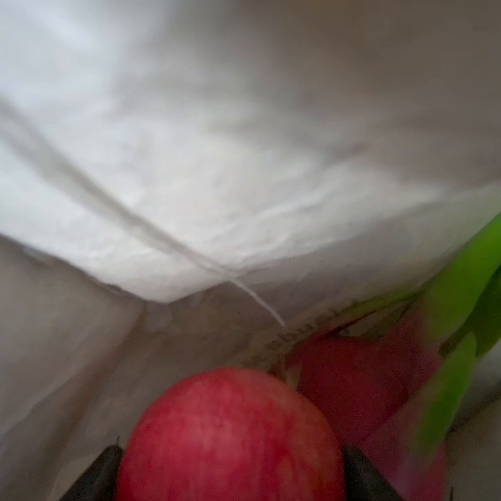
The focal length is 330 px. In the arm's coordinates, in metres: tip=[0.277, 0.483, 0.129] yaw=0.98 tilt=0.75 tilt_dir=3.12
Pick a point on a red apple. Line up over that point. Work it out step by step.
Red apple: pixel (228, 492)
Where the gripper would land: (225, 465)
Offset right in the image ≈ 0.013 m
Offset up in the image ≈ 0.005 m (measured in the arm's xy plane; from this camera angle, the point appears below the landing spot)
Image right, in the arm's axes = (cos(yaw), sin(yaw)) = (cos(0.98), sin(0.98)) = (0.557, 0.830)
Image up, in the arm's axes = (-sin(yaw), cos(yaw)) = (-0.830, 0.557)
Move = offset right * image right + offset up * image up = 0.013 * (0.557, 0.830) + 0.005 * (-0.830, 0.557) = (0.003, 0.014) m
Target = tip + move = (0.277, 0.483) + (0.003, 0.014) = (0.280, 0.497) m
Length of the move = sqrt(0.003^2 + 0.014^2) = 0.014 m
Already lined up (within 0.02 m)? 0.014 < 0.02, so yes
